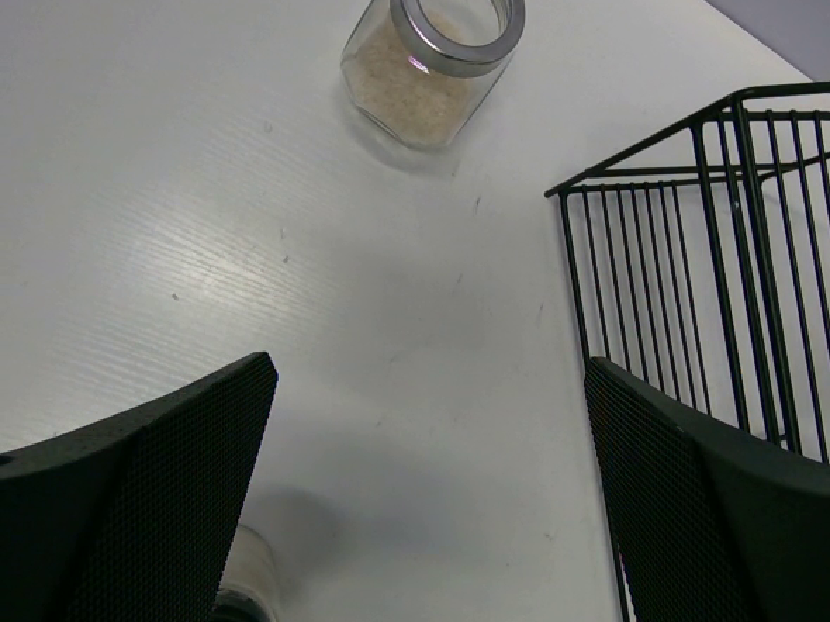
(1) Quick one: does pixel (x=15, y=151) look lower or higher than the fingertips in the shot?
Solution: higher
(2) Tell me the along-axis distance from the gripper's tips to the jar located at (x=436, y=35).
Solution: 7.2 inches
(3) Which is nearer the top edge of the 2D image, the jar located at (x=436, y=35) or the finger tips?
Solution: the jar located at (x=436, y=35)
